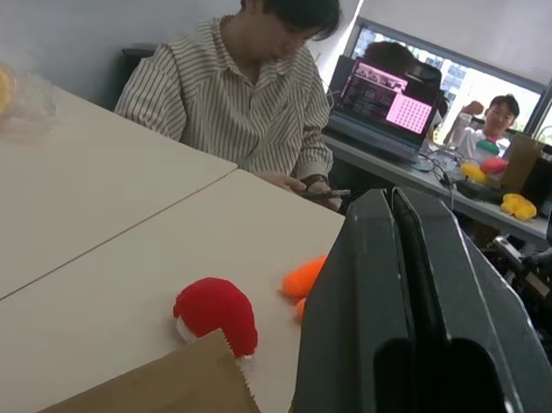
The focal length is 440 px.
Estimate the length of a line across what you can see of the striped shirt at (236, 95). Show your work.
Real span ≈ 46.2 cm
Edge pixels: (141, 64), (324, 125)
Span in pixels = sqrt((324 - 141)^2 + (125 - 64)^2) = 193 px
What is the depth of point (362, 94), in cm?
152.9
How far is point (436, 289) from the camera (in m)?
0.061
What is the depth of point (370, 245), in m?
0.068
